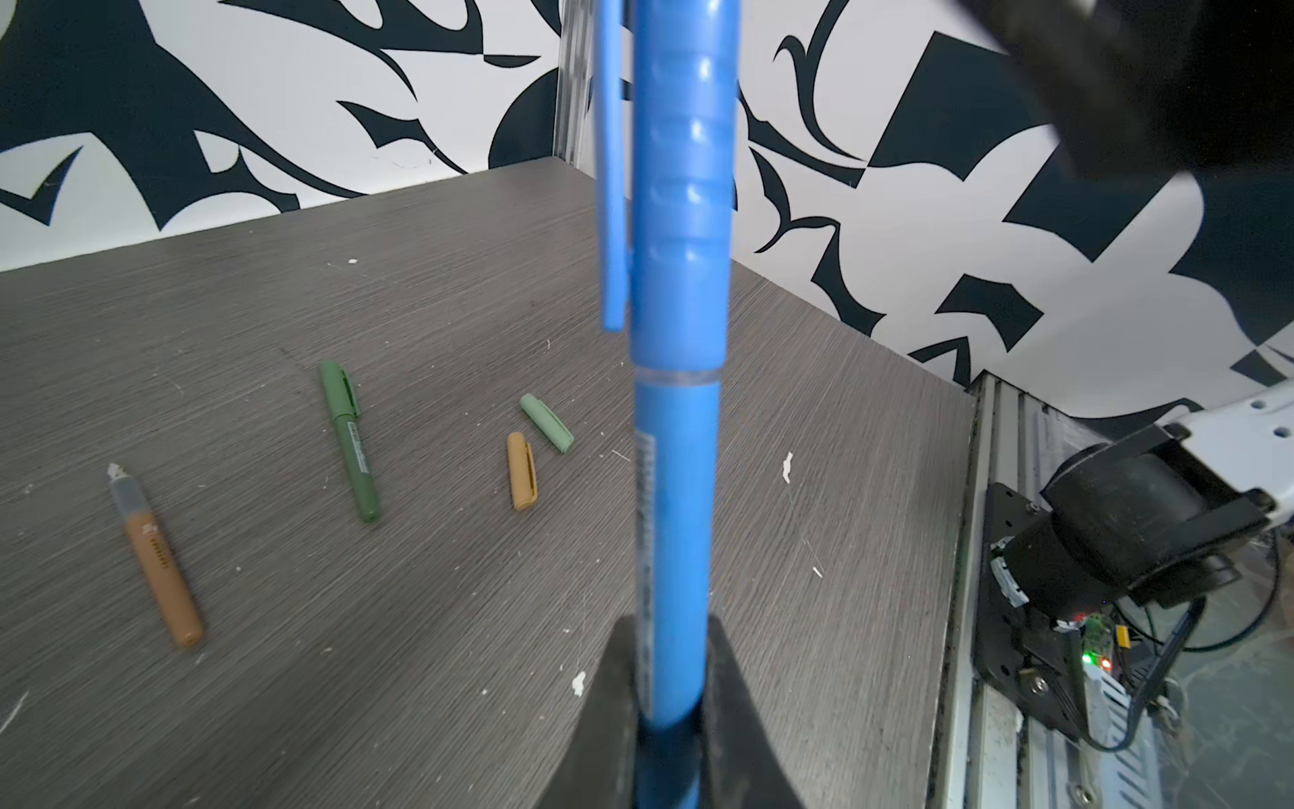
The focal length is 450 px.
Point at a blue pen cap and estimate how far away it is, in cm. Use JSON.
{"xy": [685, 32], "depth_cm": 4.9}
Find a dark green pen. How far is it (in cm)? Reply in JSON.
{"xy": [344, 408], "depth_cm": 32.1}
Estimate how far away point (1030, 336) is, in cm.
56.0
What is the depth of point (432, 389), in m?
0.365
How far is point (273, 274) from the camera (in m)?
0.409
